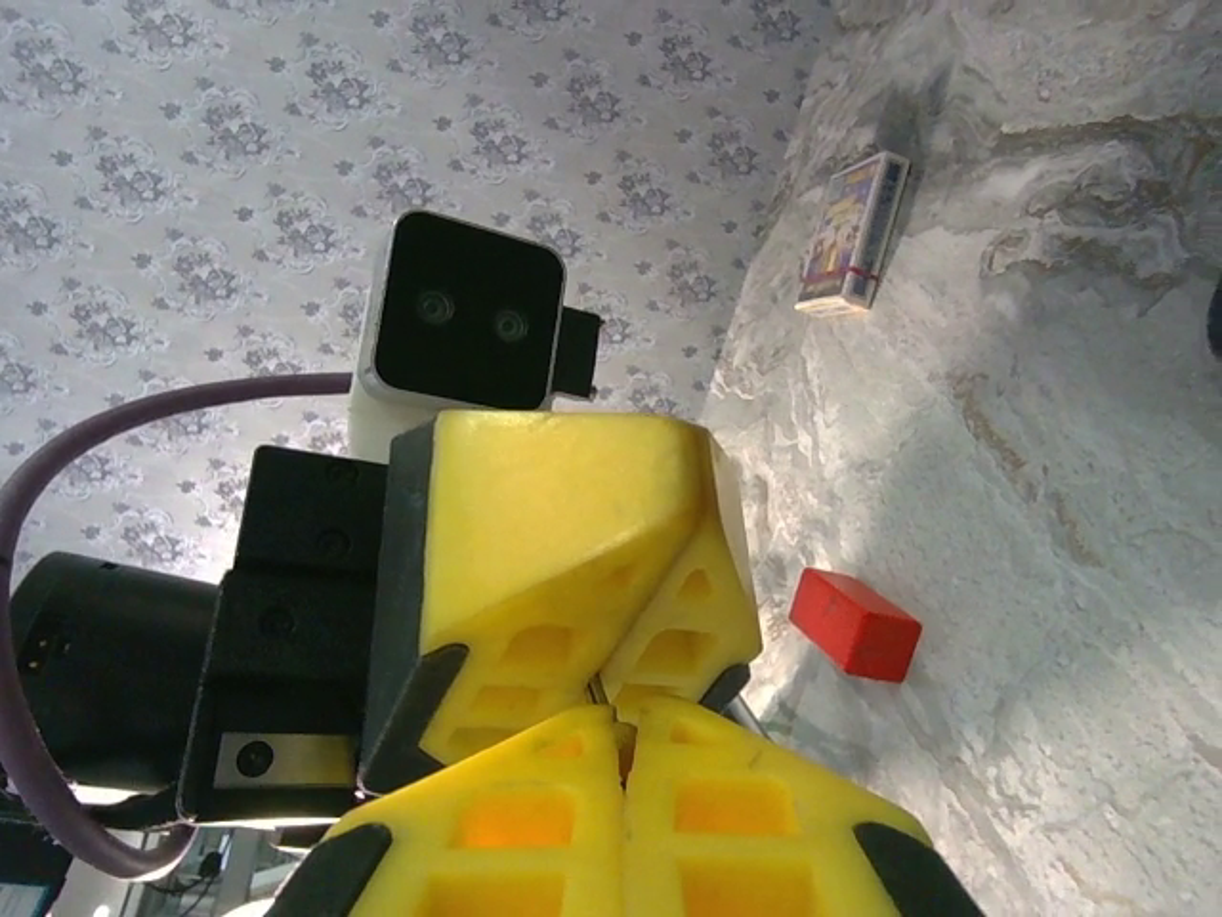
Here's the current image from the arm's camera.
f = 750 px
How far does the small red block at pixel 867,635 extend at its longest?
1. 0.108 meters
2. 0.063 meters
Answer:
2.
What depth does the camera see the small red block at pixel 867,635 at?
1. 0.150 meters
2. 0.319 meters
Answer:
2.
